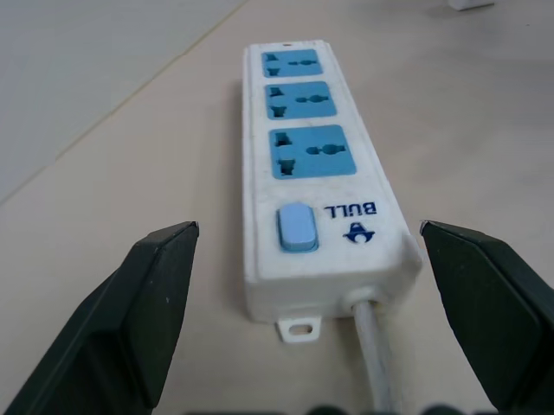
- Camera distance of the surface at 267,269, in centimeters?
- 10 cm, roughly.
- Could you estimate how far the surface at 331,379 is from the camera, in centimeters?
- I'd say 12 cm.
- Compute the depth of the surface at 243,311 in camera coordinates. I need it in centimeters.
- Roughly 14 cm.
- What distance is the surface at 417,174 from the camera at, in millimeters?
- Roughly 182 mm from the viewpoint.
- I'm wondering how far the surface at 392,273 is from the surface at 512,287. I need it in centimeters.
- Somewhere around 4 cm.
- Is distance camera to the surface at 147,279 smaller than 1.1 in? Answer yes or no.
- No
